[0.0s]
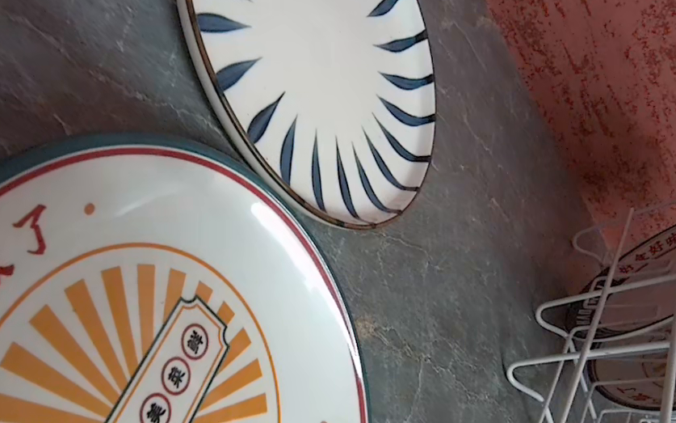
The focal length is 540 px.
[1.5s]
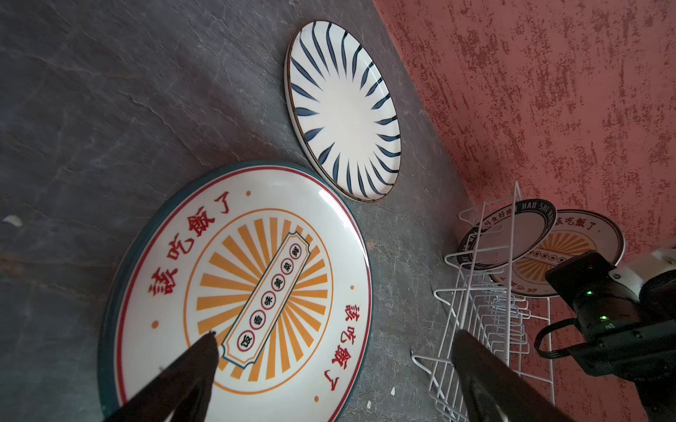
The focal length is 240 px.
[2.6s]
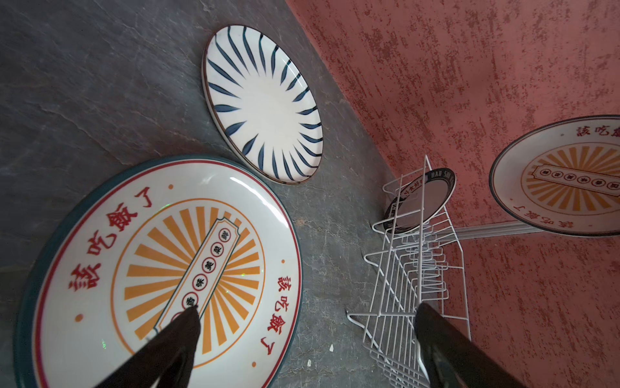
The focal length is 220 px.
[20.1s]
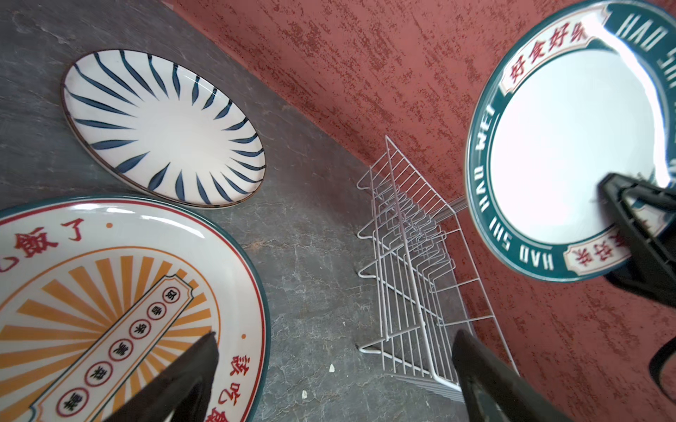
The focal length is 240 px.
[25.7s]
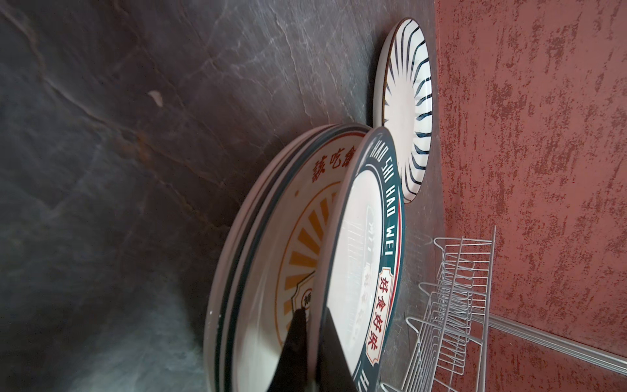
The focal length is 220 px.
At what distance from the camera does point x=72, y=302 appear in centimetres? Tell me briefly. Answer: Maybe 7.3 cm.
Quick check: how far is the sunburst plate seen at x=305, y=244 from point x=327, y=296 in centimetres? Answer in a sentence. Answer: My estimate is 5.8 cm.
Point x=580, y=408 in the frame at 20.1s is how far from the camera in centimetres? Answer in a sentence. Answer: I'd estimate 56.4 cm.
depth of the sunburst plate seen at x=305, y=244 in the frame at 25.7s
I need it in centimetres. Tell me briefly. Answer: 13.3 cm or so.
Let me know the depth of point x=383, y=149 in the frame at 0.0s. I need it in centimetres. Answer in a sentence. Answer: I'd estimate 33.3 cm.
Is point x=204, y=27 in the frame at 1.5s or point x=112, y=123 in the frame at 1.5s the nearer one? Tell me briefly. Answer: Should be point x=112, y=123 in the frame at 1.5s.
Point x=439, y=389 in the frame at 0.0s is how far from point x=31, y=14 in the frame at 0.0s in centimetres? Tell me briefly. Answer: roughly 29.4 cm
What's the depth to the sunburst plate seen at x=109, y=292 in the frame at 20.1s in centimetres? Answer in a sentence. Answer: Its depth is about 17.1 cm.
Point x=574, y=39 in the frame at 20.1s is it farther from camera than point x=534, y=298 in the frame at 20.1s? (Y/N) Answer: N
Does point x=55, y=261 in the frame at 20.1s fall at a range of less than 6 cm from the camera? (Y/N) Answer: N
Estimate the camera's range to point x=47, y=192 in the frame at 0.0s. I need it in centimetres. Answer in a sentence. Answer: I'd estimate 14.8 cm.
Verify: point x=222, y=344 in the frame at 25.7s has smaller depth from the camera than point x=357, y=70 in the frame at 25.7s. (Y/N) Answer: Y
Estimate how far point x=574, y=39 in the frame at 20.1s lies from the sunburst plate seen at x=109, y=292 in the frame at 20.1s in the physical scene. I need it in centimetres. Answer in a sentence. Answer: My estimate is 35.9 cm.
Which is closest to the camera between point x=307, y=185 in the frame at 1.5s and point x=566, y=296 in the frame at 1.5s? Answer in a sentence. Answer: It's point x=307, y=185 in the frame at 1.5s.
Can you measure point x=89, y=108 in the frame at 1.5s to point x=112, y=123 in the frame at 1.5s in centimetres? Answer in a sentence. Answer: My estimate is 1.1 cm.
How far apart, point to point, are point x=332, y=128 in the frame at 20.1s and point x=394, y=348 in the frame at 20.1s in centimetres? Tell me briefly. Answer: Close to 48.3 cm.
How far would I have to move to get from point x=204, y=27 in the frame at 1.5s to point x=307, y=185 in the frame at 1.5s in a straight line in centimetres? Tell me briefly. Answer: Around 14.2 cm, point to point.
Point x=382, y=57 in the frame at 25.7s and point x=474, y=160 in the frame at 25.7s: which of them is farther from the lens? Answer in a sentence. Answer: I think point x=474, y=160 in the frame at 25.7s.
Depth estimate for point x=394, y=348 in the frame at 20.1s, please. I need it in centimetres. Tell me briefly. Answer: 39.4 cm or so.
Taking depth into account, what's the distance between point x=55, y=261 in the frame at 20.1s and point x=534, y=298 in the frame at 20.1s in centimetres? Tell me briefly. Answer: roughly 95.2 cm
